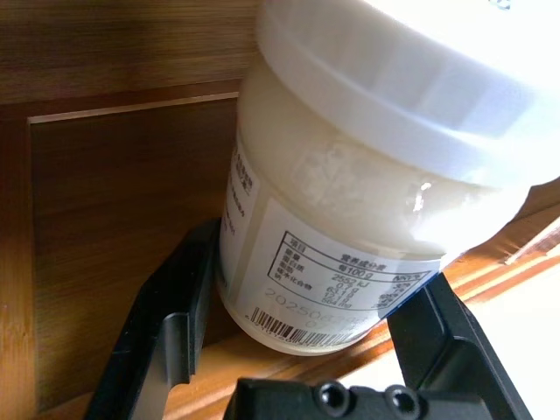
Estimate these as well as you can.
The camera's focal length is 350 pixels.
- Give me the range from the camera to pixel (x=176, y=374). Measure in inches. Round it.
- Depth: 3 in.
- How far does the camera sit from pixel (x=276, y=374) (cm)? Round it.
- 10 cm.
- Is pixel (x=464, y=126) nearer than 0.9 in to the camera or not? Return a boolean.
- false
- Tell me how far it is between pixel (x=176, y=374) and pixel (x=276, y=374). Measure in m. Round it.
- Close to 0.03 m.
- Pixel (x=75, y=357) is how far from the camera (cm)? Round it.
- The depth is 9 cm.
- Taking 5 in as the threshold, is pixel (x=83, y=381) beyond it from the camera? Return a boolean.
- false
